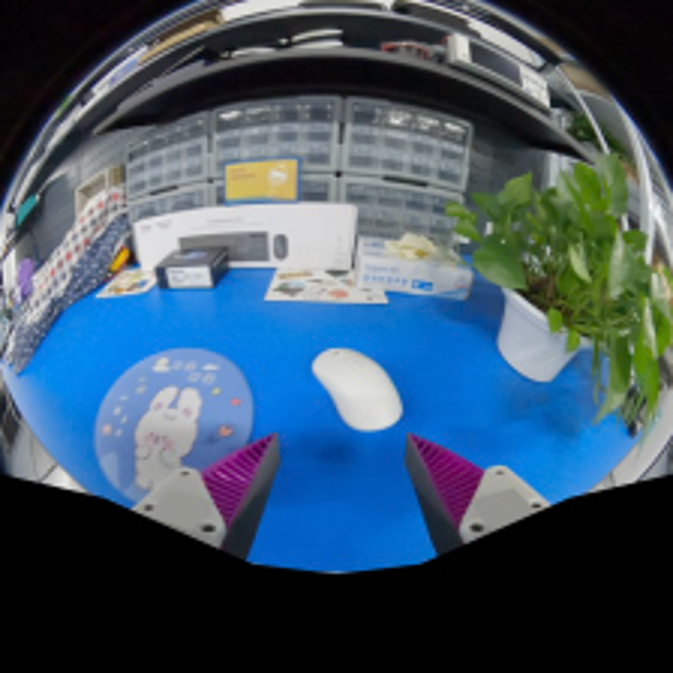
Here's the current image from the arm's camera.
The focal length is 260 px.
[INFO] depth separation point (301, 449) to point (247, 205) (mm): 220
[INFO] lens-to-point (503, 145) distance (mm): 482
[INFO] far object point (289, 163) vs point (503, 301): point (503, 301)
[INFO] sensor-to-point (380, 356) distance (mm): 336
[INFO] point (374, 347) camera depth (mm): 349
